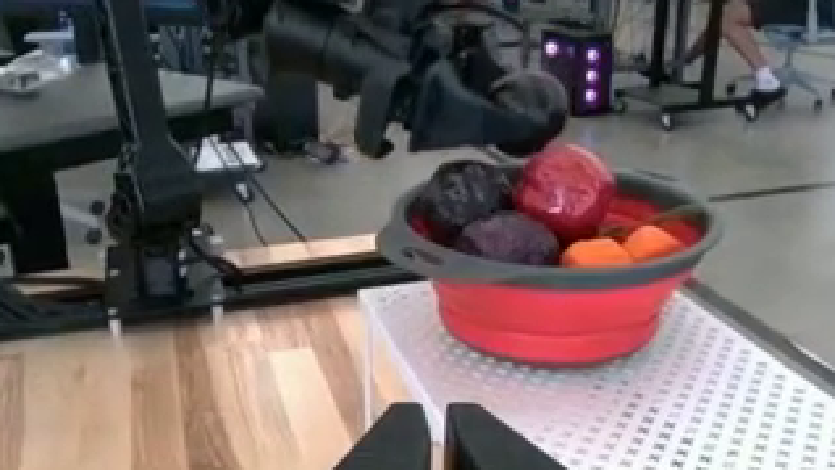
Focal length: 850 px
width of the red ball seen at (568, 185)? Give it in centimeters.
~5.8 cm

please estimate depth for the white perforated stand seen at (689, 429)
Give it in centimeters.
~45.3 cm

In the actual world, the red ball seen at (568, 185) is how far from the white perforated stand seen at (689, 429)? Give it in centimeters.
~15.9 cm

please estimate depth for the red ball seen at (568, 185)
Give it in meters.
~0.514 m

